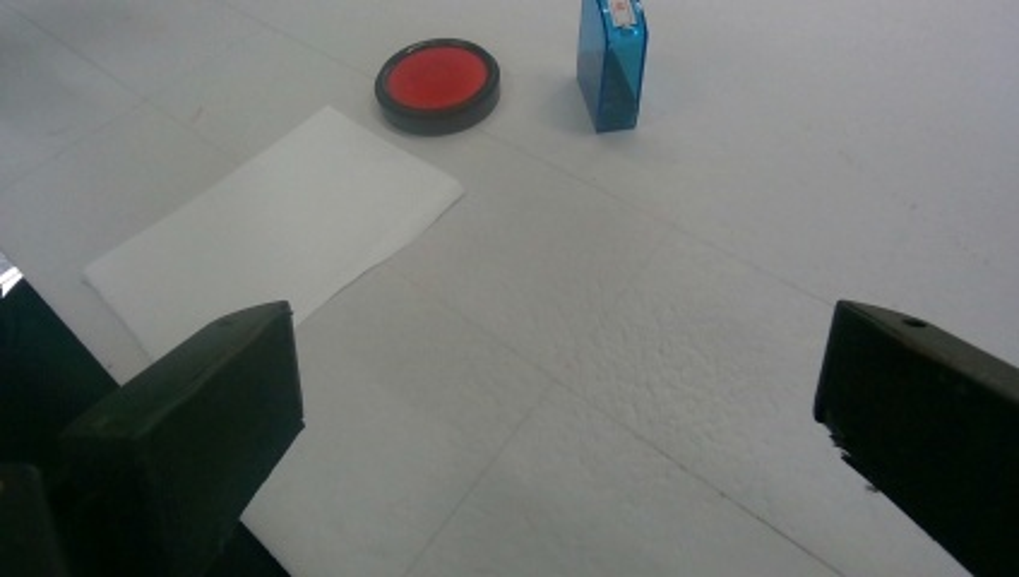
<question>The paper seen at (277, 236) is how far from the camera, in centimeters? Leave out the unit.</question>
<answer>25.1</answer>
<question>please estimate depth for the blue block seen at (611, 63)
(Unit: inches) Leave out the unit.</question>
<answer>9.5</answer>
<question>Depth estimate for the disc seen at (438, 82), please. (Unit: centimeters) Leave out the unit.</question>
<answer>28.4</answer>
